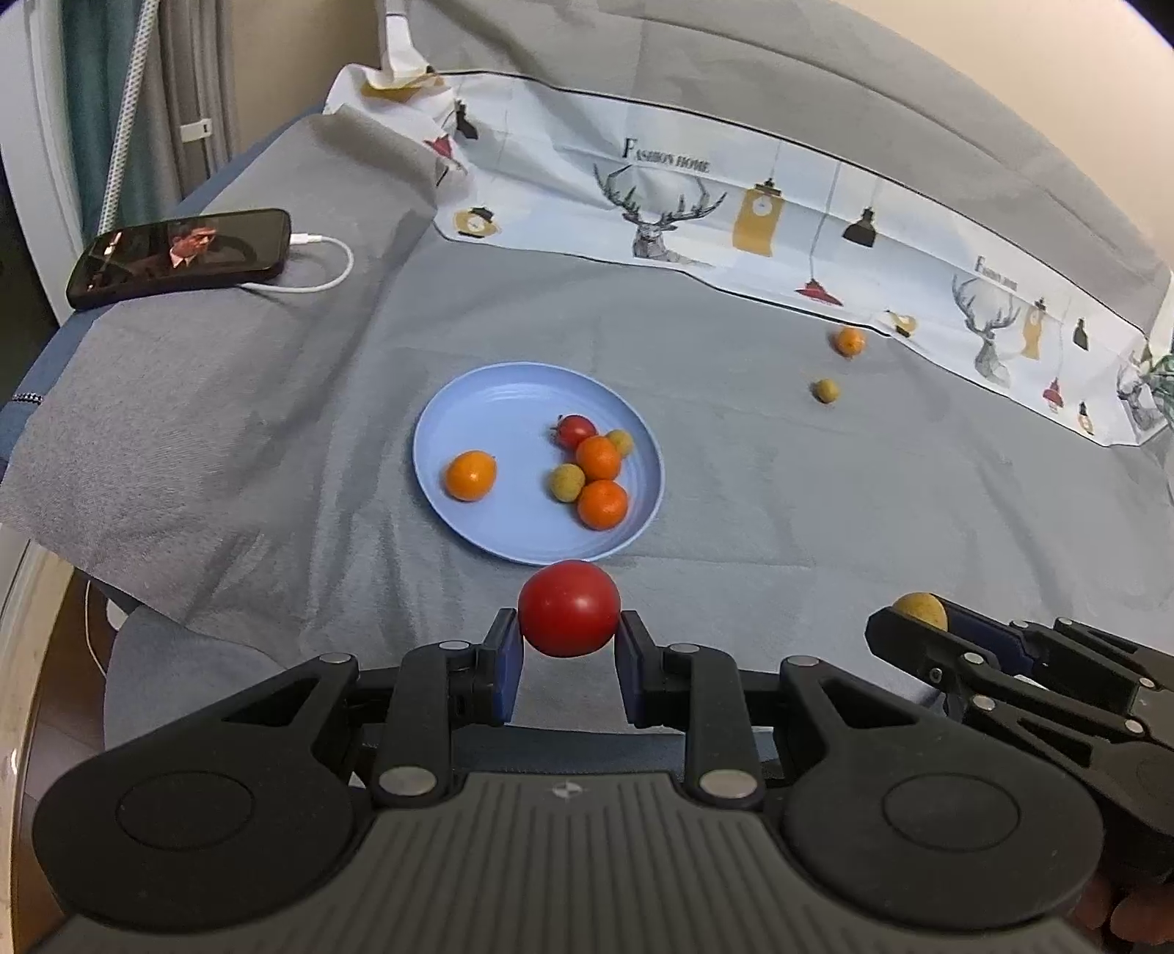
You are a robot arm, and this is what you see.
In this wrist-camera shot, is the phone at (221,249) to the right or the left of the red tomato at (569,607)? left
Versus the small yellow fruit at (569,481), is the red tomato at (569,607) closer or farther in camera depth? closer
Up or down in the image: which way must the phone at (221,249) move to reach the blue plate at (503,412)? down
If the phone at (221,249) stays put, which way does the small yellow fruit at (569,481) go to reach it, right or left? left
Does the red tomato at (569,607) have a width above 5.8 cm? no
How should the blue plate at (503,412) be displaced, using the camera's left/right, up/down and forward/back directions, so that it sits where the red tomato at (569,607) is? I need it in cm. right: 5.5 / down: 9.3 / back: 31.1
